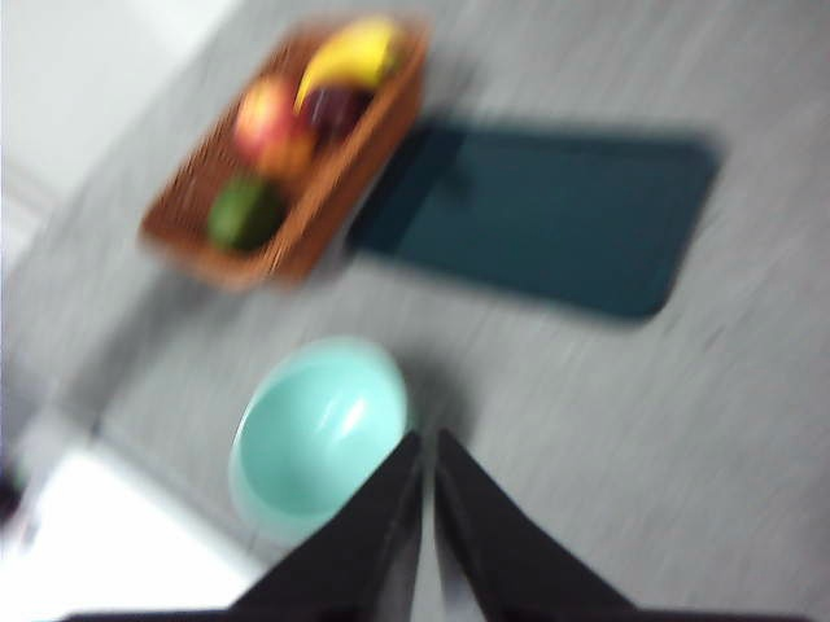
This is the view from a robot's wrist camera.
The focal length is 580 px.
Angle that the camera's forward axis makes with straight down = 39°
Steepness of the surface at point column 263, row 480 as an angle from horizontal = 74°
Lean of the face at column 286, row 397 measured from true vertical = 17°
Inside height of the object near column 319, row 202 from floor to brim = 5.8 cm
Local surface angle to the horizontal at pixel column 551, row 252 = 1°
